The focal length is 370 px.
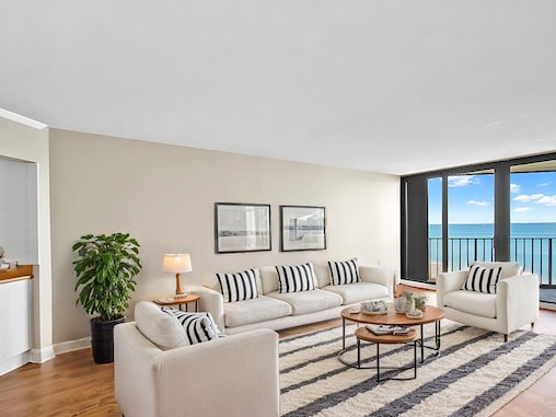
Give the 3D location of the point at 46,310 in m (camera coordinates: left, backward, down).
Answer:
(2.38, -3.89, 1.05)

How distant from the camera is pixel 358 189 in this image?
271 inches

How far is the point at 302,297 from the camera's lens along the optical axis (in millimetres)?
4837

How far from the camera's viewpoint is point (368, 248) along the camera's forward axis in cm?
699

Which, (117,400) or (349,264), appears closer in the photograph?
(117,400)

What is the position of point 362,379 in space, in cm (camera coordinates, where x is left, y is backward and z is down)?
(-74, -311, 149)

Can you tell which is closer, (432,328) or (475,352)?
(475,352)

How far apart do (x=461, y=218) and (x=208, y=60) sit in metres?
6.62

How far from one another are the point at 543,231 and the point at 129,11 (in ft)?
27.8

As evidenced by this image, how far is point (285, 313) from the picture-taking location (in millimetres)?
4545

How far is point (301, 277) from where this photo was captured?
530cm

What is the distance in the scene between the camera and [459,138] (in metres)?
4.47

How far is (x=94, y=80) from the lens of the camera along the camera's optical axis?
2.79 m

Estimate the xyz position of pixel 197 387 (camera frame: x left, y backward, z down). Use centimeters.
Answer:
(44, -199, 98)

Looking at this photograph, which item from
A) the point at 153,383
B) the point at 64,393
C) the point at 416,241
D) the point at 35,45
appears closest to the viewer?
the point at 153,383

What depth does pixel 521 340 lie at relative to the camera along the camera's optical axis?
393 centimetres

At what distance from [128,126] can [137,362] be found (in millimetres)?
2687

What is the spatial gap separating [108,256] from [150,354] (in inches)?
81.5

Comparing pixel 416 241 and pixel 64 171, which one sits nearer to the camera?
pixel 64 171

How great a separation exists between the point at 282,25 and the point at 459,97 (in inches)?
72.7

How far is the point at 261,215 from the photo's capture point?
18.2 feet

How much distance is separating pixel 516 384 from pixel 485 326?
1317 millimetres

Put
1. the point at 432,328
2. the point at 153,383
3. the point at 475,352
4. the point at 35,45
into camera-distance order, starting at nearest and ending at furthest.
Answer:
1. the point at 153,383
2. the point at 35,45
3. the point at 475,352
4. the point at 432,328
